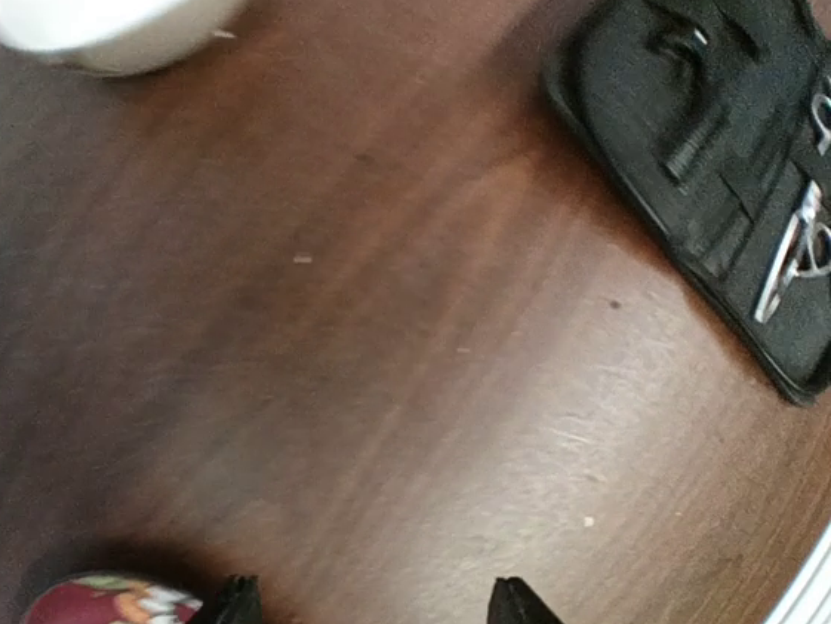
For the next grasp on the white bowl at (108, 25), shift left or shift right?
Left.

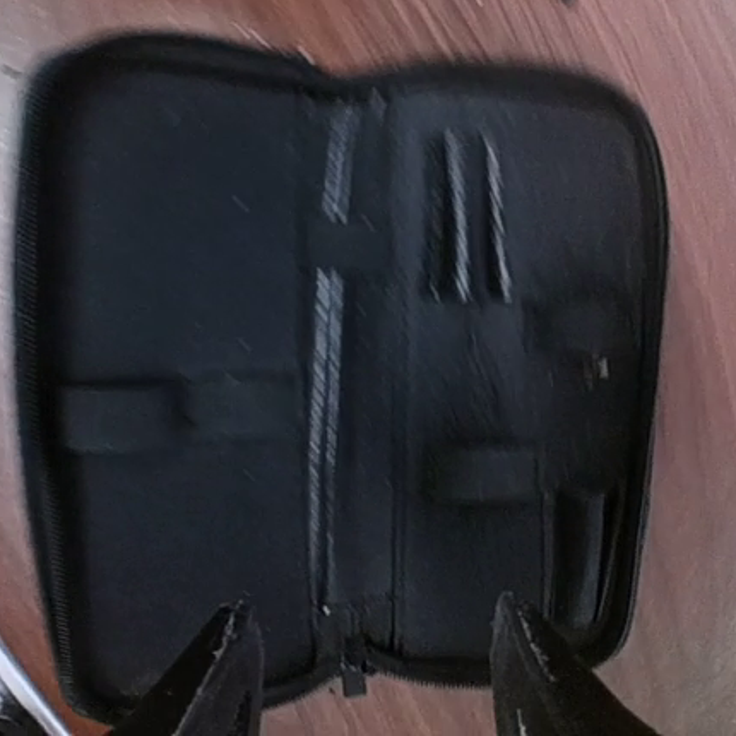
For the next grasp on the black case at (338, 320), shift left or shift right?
Left.

